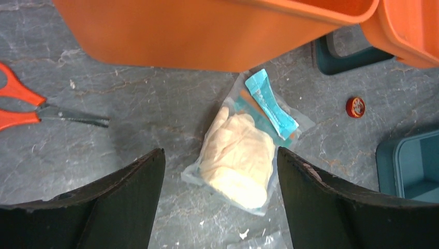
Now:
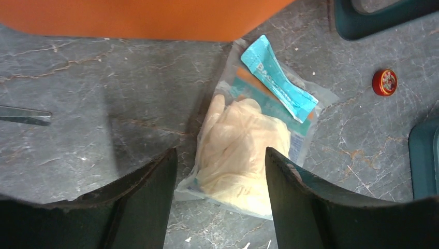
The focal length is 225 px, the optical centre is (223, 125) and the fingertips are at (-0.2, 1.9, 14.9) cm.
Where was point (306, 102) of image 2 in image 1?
[289, 125]
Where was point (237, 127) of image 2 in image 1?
[235, 134]
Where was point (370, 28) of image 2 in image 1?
[344, 66]
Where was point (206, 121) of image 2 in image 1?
[213, 124]
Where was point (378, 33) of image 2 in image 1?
[350, 70]
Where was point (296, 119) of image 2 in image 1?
[281, 136]
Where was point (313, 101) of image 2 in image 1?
[295, 124]
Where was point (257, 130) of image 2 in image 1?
[250, 139]
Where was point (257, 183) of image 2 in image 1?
[245, 179]
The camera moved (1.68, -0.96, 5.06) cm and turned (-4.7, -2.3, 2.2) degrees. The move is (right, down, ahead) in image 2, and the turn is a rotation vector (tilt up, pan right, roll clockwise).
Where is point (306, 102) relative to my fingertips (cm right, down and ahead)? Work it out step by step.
Match in image 1: (289, 125)
Lens distortion: small
Without the rotation = (289, 125) rotated by (4.7, 2.3, -2.2) degrees = (299, 104)
Shift in x = 299 - 306 = -7 px, too small to triangulate
Depth by eye ~ 18.0 cm
Right of the camera = (x - centre x) * depth / focal length = (306 - 223) * 18.0 / 225 = 6.6 cm
Down from the camera = (y - centre y) * depth / focal length = (102 - 125) * 18.0 / 225 = -1.8 cm
Offset = (right, down, depth) - fingertips = (6.6, -1.8, 18.0) - (-0.2, 1.9, 14.9) = (6.8, -3.7, 3.1) cm
Would closing now pinch that exact spot? no
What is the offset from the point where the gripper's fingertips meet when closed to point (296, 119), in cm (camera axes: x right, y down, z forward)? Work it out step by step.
Match in image 1: (281, 136)
Lens distortion: small
Without the rotation = (281, 136) rotated by (4.7, 2.3, -2.2) degrees = (291, 115)
Shift in x = 291 - 296 = -5 px, too small to triangulate
Depth by eye ~ 18.2 cm
Right of the camera = (x - centre x) * depth / focal length = (296 - 223) * 18.2 / 225 = 5.9 cm
Down from the camera = (y - centre y) * depth / focal length = (119 - 125) * 18.2 / 225 = -0.5 cm
Offset = (right, down, depth) - fingertips = (5.9, -0.5, 18.2) - (-0.2, 1.9, 14.9) = (6.1, -2.4, 3.3) cm
Would closing now pinch that exact spot? no
